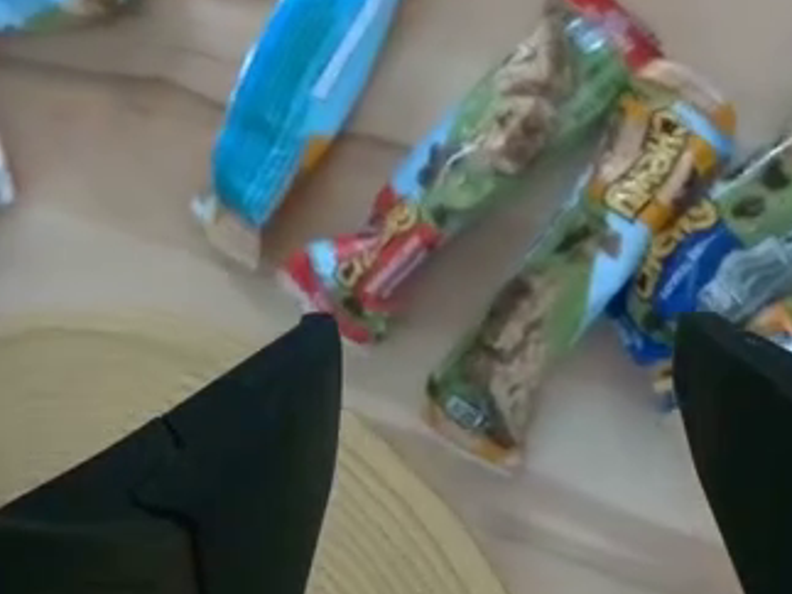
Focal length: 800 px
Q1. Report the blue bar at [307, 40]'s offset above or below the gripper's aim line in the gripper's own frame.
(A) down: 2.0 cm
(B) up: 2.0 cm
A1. B

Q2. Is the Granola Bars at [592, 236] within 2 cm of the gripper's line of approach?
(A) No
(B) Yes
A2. A

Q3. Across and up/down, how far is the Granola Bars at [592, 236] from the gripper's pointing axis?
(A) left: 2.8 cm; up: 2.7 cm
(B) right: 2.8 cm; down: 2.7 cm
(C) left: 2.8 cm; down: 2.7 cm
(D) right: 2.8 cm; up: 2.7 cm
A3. B

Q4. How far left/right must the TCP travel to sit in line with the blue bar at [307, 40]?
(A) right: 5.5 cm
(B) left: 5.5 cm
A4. B

